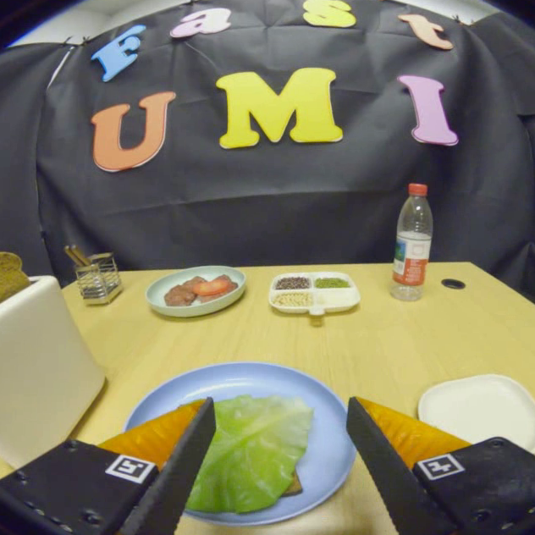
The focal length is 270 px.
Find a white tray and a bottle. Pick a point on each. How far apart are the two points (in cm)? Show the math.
White tray: at (328, 298), depth: about 47.9 cm
Bottle: at (414, 220), depth: about 41.7 cm
Offset in the image plane: about 21.0 cm
Depth offset = 47.9 - 41.7 = 6.2 cm
Total distance = sqrt(offset in the image plane^2 + depth offset^2) = sqrt(21.0^2 + 6.2^2) = 21.9 cm
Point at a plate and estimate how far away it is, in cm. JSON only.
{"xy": [226, 381], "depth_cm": 26.9}
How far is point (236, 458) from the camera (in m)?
0.159
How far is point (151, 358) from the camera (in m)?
0.329
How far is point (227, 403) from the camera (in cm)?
21.7
